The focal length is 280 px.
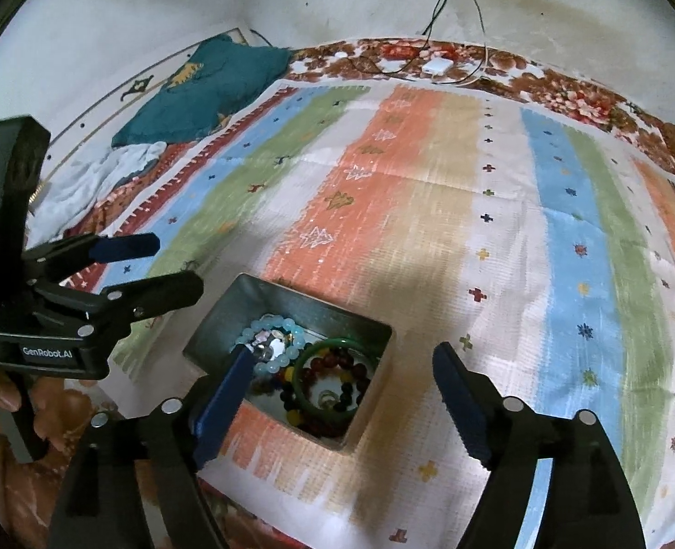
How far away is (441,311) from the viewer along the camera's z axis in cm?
25.1

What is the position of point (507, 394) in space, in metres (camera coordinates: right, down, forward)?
(0.141, 0.099, 0.189)

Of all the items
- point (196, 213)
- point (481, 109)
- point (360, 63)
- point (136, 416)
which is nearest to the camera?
point (136, 416)

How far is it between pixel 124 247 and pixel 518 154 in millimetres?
551

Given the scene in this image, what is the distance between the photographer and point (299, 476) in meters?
0.179

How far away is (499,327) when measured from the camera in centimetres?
22.7

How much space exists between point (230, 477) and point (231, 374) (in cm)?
17.9

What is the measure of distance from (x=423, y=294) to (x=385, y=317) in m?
0.045

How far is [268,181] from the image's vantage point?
418 millimetres

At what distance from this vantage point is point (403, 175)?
0.380 meters

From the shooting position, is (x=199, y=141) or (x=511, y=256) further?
(x=199, y=141)

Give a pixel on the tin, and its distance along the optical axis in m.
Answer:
(297,306), 0.228 m

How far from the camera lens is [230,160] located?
49.0 cm

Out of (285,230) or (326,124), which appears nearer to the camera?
(285,230)

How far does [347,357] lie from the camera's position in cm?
23.1

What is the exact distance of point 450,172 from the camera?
0.373 metres

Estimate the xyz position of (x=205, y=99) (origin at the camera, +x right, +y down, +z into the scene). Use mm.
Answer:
(-361, -472, 598)

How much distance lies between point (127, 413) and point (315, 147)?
0.484 meters
